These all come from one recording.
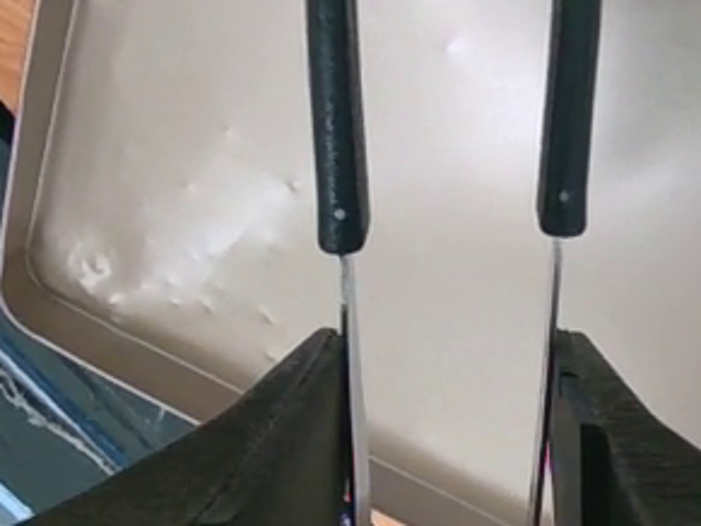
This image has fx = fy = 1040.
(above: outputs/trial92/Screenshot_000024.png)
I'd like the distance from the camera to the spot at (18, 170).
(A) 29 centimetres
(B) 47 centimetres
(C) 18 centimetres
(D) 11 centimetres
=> (A) 29 centimetres
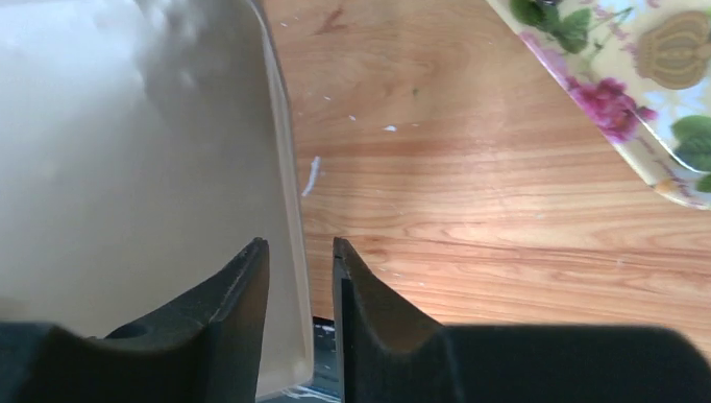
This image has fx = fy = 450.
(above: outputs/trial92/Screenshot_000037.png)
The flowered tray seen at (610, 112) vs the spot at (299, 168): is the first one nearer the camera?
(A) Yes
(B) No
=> (A) Yes
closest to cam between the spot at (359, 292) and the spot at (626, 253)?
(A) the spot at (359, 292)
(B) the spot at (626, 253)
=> (A) the spot at (359, 292)
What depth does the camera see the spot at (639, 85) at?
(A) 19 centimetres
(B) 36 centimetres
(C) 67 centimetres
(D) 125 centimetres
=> (A) 19 centimetres
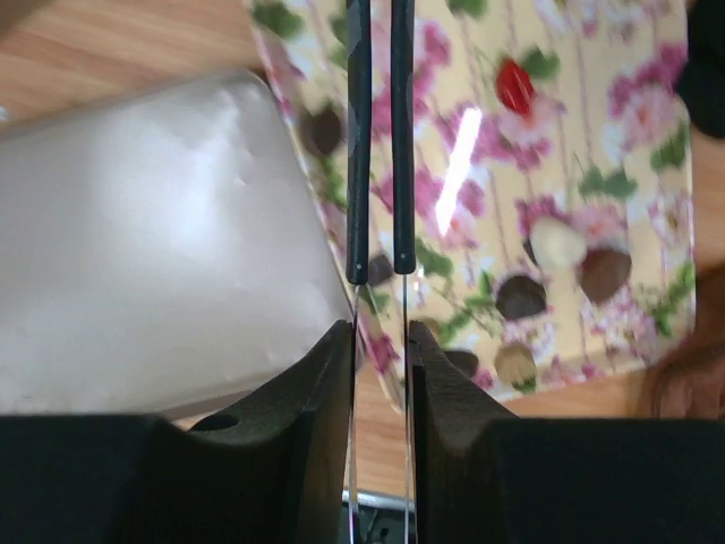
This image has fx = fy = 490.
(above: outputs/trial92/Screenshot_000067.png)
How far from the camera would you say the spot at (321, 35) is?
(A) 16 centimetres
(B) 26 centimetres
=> (B) 26 centimetres
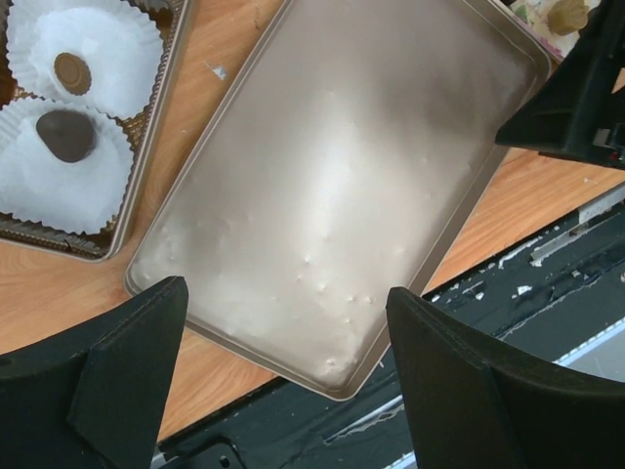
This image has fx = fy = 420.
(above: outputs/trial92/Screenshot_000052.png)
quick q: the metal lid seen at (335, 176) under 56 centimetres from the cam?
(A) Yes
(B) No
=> (A) Yes
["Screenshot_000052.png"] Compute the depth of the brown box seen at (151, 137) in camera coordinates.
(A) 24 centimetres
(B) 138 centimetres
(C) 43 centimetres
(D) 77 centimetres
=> (A) 24 centimetres
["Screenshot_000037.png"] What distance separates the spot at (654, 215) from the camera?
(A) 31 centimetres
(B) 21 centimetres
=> (B) 21 centimetres
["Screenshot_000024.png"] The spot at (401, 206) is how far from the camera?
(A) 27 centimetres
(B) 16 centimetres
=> (A) 27 centimetres
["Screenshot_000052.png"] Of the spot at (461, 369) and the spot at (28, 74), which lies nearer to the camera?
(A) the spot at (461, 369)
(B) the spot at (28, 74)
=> (A) the spot at (461, 369)
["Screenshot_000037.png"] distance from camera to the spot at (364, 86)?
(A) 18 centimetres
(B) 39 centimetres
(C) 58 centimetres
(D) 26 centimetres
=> (D) 26 centimetres
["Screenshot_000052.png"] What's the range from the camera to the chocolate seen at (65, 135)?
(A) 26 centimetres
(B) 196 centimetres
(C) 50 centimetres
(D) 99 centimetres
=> (A) 26 centimetres
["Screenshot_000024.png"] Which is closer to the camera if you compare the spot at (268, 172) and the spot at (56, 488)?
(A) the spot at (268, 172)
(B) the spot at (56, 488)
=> (A) the spot at (268, 172)
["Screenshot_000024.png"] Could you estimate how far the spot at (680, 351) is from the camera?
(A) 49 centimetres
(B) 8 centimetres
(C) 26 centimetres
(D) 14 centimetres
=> (C) 26 centimetres
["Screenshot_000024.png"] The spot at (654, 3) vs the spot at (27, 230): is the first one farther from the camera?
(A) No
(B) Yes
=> (A) No
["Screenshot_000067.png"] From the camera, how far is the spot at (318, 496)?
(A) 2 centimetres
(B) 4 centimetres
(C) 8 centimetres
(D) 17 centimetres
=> (C) 8 centimetres
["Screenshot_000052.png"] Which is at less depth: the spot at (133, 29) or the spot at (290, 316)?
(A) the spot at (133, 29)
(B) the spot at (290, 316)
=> (A) the spot at (133, 29)
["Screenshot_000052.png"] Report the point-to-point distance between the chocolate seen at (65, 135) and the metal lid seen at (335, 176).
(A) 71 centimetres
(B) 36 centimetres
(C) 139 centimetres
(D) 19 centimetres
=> (D) 19 centimetres
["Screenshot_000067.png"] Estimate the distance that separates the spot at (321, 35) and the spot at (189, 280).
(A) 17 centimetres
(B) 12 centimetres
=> (A) 17 centimetres
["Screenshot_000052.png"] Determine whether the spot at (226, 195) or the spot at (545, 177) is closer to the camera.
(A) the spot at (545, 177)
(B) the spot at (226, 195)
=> (B) the spot at (226, 195)
